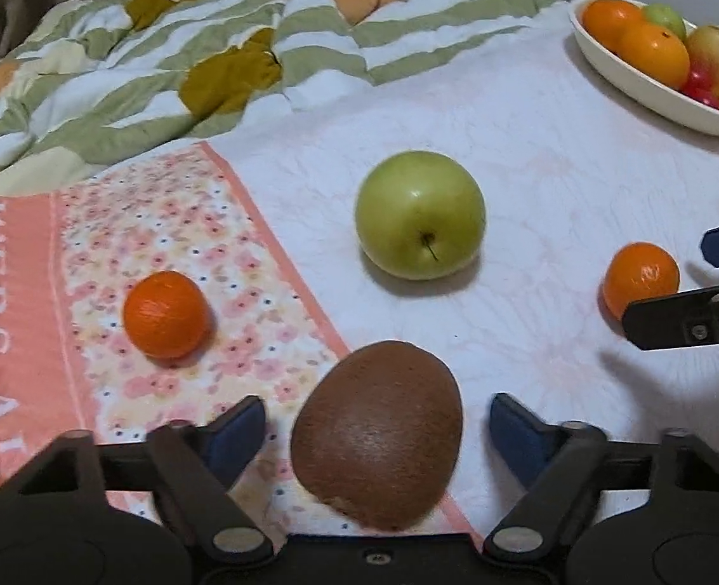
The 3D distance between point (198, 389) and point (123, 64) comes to 75.6 centimeters.
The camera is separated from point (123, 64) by 68.9 centimeters.
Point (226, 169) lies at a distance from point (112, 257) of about 8.0 centimeters.
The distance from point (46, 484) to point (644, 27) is 40.2 centimeters.
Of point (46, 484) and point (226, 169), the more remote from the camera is point (226, 169).
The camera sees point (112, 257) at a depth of 22.1 centimeters.
